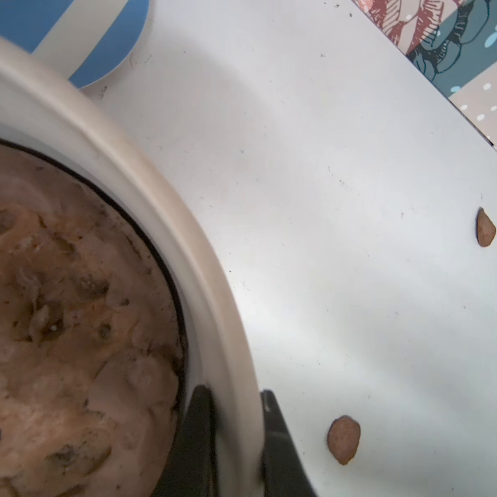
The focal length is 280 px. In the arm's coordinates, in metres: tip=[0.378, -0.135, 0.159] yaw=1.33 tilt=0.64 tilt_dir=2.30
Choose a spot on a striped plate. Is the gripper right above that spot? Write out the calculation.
Striped plate: at (80, 35)
Spot straight below the gripper: (168, 317)
Offset right in the picture ≈ -0.068 m
Offset up in the picture ≈ 0.206 m
Picture right, in the arm's axes = (cos(yaw), sin(yaw)) = (cos(1.33), sin(1.33)) = (0.238, 0.971)
Picture up, in the arm's axes = (-sin(yaw), cos(yaw)) = (-0.971, 0.238)
Move = offset right * picture right + offset up * picture up = -0.068 * (0.238, 0.971) + 0.206 * (-0.971, 0.238) = (-0.216, -0.017) m
Target = tip + move = (0.378, -0.135) + (-0.216, -0.017) = (0.162, -0.152) m
Distance to move = sqrt((-0.216)^2 + (-0.017)^2) = 0.217 m
Lined up (within 0.02 m)? 0.217 >= 0.02, so no
